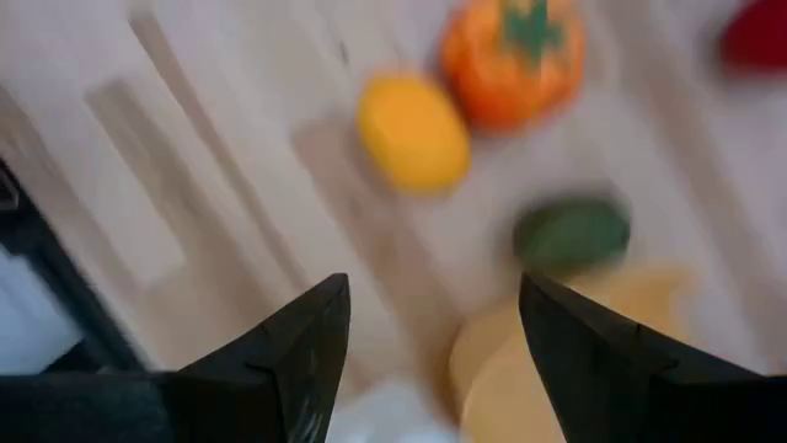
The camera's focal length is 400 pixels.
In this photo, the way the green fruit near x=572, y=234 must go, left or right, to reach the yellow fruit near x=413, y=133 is left.
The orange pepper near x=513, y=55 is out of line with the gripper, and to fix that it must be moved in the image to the left.
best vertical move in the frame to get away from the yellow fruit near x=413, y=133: down
